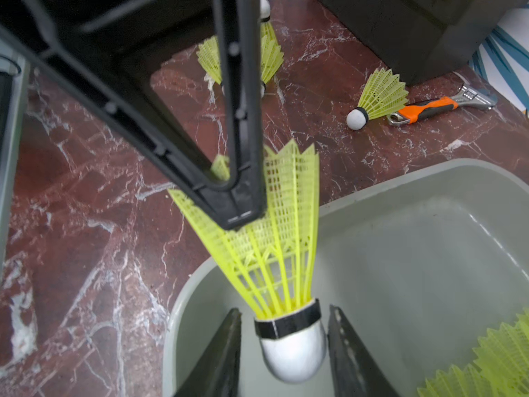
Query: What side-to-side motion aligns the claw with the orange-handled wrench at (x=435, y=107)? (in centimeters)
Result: Right: 22.6 cm
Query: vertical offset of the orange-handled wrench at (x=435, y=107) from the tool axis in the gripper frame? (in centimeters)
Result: Up: 3.0 cm
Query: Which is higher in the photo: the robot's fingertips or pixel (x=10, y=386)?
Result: The robot's fingertips
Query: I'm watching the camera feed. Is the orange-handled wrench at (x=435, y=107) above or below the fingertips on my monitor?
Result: Above
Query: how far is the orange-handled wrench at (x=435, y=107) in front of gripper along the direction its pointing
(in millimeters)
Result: 303 mm
